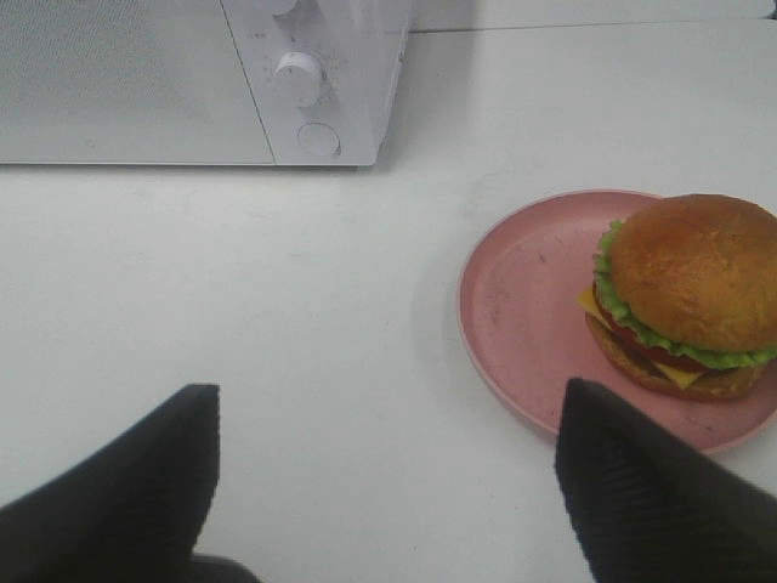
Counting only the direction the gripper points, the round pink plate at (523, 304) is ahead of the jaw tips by 0.292 meters.
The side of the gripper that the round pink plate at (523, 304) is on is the right.
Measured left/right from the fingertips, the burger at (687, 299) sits 0.160 meters right.
